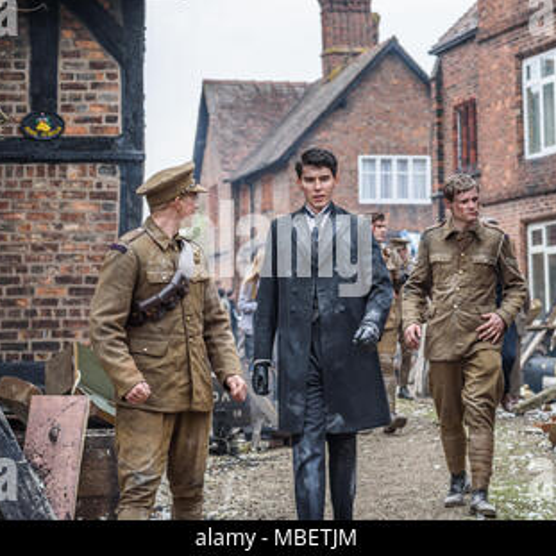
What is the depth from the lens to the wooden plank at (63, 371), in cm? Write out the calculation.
Edge pixels: (68, 342), (68, 394)
Actual span across the view ≈ 38.0 cm
Span in the image = 394 − 342 = 52 px
Focal length ≈ 1220 px
Depth = focal length × actual span ÷ span in the image = 1220 × 38.0 ÷ 52 = 891.5 cm
